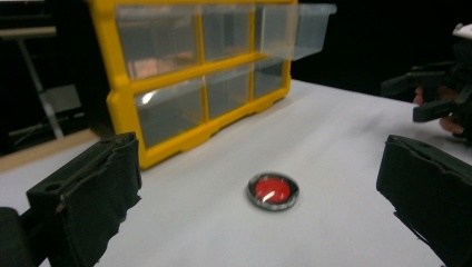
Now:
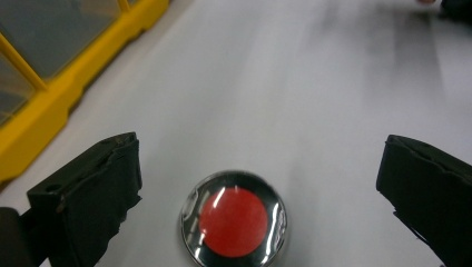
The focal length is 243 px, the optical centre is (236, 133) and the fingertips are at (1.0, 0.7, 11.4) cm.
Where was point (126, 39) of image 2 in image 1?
[245, 114]
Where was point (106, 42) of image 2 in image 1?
[236, 112]
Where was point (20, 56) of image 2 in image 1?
[206, 106]
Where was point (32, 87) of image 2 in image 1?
[202, 120]
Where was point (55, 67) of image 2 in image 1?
[215, 115]
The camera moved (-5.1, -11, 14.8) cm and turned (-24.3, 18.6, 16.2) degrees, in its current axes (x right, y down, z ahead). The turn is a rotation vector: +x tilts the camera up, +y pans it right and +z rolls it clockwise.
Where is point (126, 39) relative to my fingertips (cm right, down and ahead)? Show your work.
In image 1: (245, 114)
Lens distortion: small
Corrected for the turn = (245, 114) rotated by (24.3, -18.6, -16.2) degrees = (136, 7)
Parallax in y = 7 - 39 = -32 px
Pixels from centre = 7 - 133 = -126 px
Depth = (focal length · move down - pixels from centre · move ahead) / parallax = (243 · (-11) - (-126) · 14.8) / (-32) = (-2673 - (-1864.8)) / (-32) = -808.2 / (-32) = 25.3 cm
Right of the camera ≈ -11.6 cm
Down from the camera ≈ -9.9 cm
Offset = (right, down, depth) - fingertips = (-11.6, -9.9, 25.3) - (1.0, 0.7, 11.4) = (-12.6, -10.6, 13.9) cm
Would the fingertips close on that exact spot? no
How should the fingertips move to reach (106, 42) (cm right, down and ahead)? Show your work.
In image 1: (236, 112)
Lens distortion: small
Corrected for the turn = (236, 112) rotated by (24.3, -18.6, -16.2) degrees = (124, 6)
Parallax in y = 6 - 42 = -36 px
Pixels from centre = 6 - 133 = -127 px
Depth = (focal length · move down - pixels from centre · move ahead) / parallax = (243 · (-11) - (-127) · 14.8) / (-36) = (-2673 - (-1879.6)) / (-36) = -793.4 / (-36) = 22.0 cm
Right of the camera = (x - centre x) · depth / focal length = (106 - 236) · 22.0 / 243 = -11.8 cm
Down from the camera = (y - centre y) · depth / focal length = (42 - 133) · 22.0 / 243 = -8.2 cm
Offset = (right, down, depth) - fingertips = (-11.8, -8.2, 22.0) - (1.0, 0.7, 11.4) = (-12.8, -8.9, 10.6) cm
Would the fingertips close on that exact spot? no
